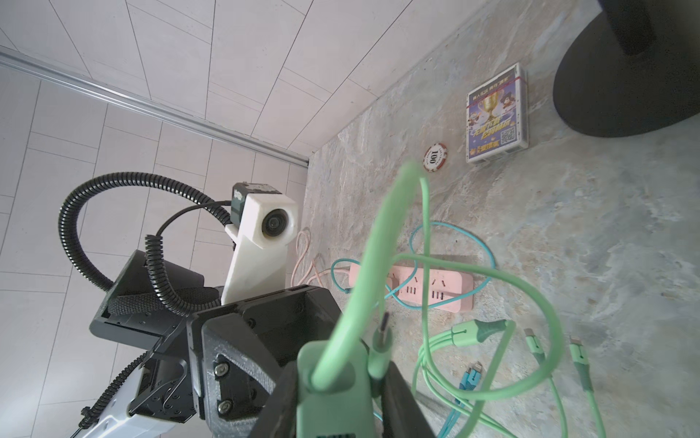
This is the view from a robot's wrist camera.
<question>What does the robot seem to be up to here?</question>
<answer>It seems to be handling a green charging cable, perhaps to plug it in or tidy it.</answer>
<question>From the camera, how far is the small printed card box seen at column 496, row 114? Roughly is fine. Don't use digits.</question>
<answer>Two hundred eighty-three millimetres.</answer>
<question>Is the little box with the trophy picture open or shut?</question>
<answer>Shut</answer>
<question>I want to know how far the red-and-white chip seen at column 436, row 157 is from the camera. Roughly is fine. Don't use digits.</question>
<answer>Three hundred seventy-two millimetres.</answer>
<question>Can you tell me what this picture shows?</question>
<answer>A robot gripper with green cable in front of it reaches over a grey marble-patterned surface holding a pink power strip, several cables, a small printed box and a round chip, with another robot arm on the left.</answer>
